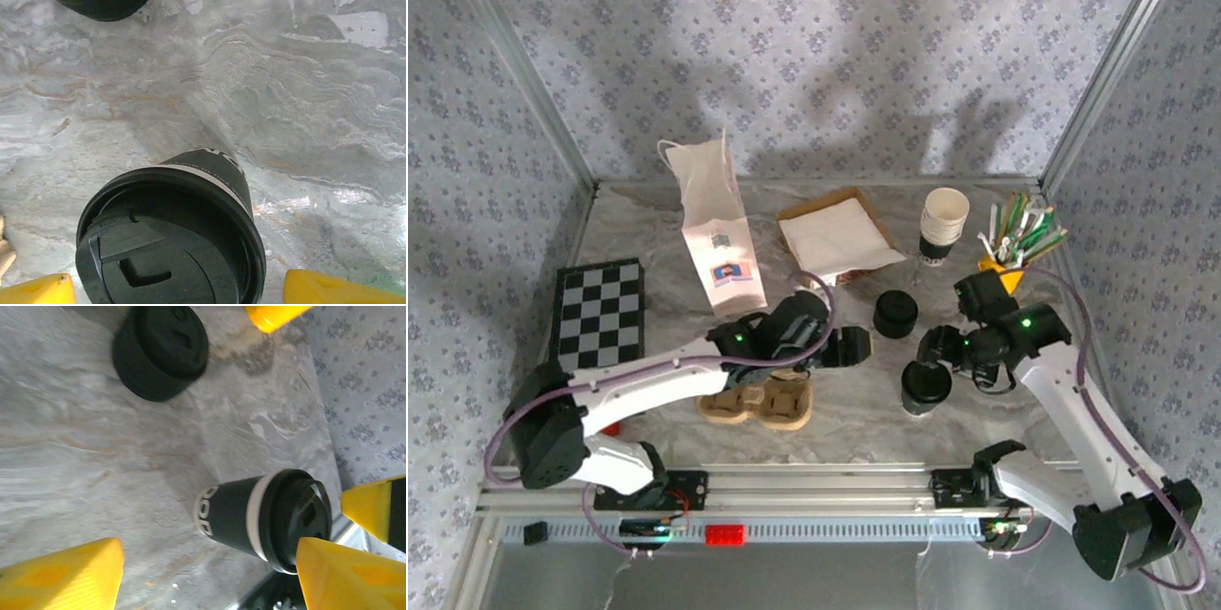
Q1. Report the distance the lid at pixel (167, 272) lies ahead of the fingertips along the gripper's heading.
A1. Still 2.2 centimetres.

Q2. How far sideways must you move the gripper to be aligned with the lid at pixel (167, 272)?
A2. Around 0.4 centimetres left.

